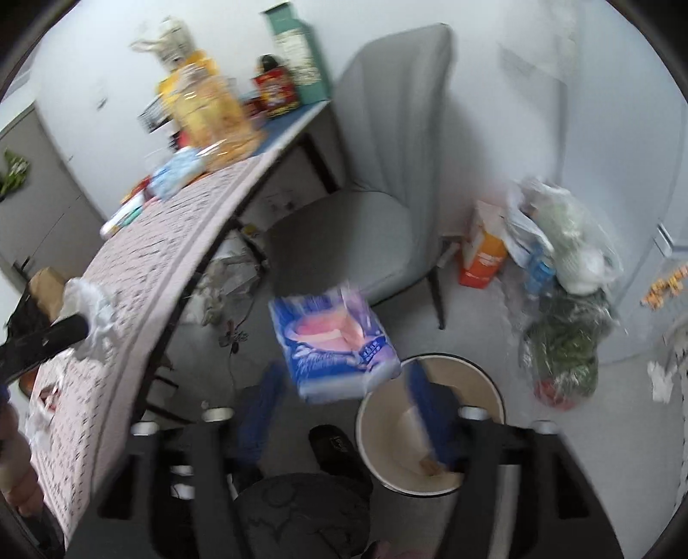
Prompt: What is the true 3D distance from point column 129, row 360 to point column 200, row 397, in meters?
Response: Approximately 1.037 meters.

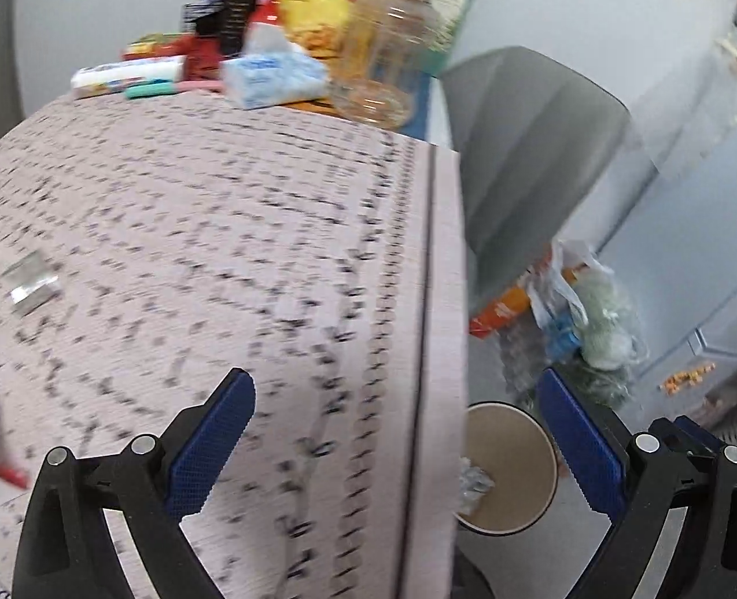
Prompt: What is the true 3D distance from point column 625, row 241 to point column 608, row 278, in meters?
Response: Approximately 0.219 meters.

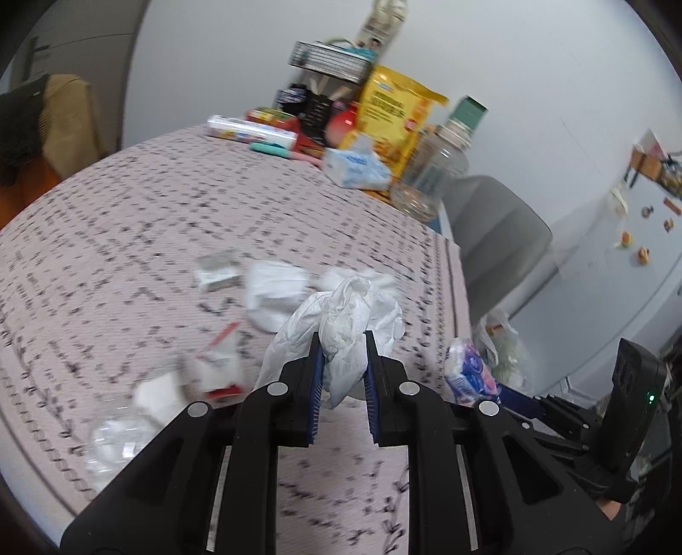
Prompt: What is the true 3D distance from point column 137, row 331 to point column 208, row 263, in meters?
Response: Approximately 0.102 meters.

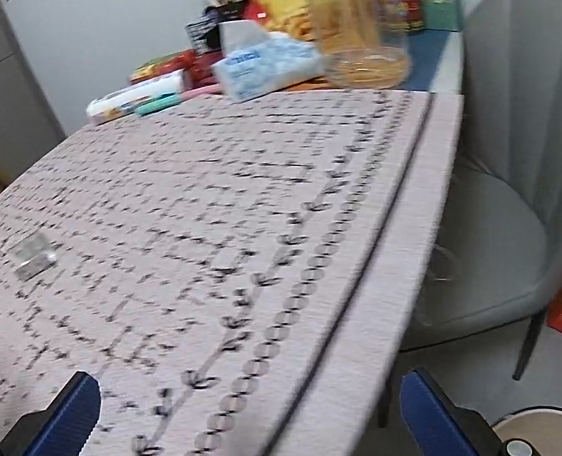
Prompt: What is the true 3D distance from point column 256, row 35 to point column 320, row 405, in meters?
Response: Approximately 0.490 meters.

